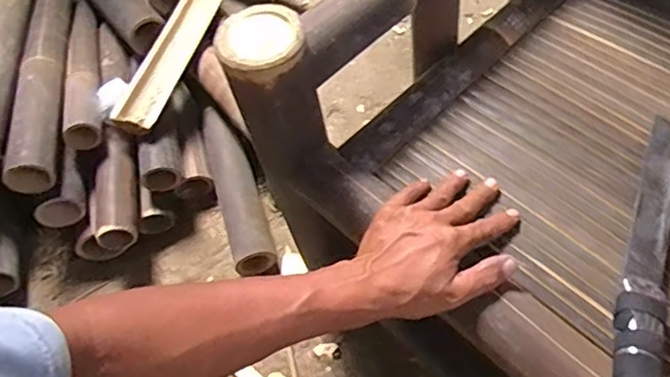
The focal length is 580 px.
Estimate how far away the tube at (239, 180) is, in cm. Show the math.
Opposite edges: (212, 108), (257, 276)
Actual span ≈ 28.3 cm
Span in the image = sqrt((257 - 212)^2 + (276 - 108)^2) = 174 px
Depth = focal length * actual span / span in the image = 580 * 28.3 / 174 = 94.3 cm
